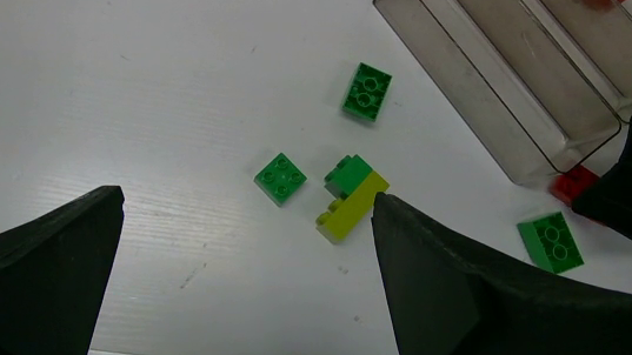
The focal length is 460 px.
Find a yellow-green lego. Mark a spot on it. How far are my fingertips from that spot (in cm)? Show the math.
Where the fingertips would meet: at (244, 200), depth ≈ 14.9 cm
Yellow-green lego: at (336, 223), depth ≈ 36.9 cm
Ahead = object depth - fingertip depth = 36.9 - 14.9 = 22.0 cm
Right of the fingertips ≈ 6.4 cm
Down from the fingertips ≈ 4.3 cm
Distance = √(ahead² + right² + down²) = √(22.0² + 6.4² + 4.3²) = 23.3 cm
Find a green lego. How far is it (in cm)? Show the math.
Location: (547, 238)
Edges: (530, 253), (571, 235)
Apparent size = √((571 - 530)² + (253 - 235)²) = 45 px
True size ≈ 3.7 cm
Depth = focal length × true size / apparent size = 460 × 3.7 / 45 = 37.8 cm
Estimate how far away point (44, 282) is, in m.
0.099
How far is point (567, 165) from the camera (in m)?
0.384
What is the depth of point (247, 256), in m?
0.383
